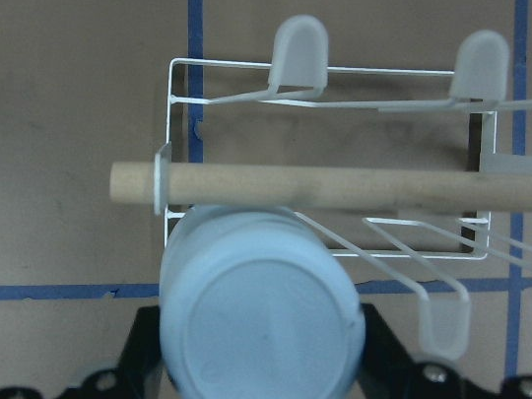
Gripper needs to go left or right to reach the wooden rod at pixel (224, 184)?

left

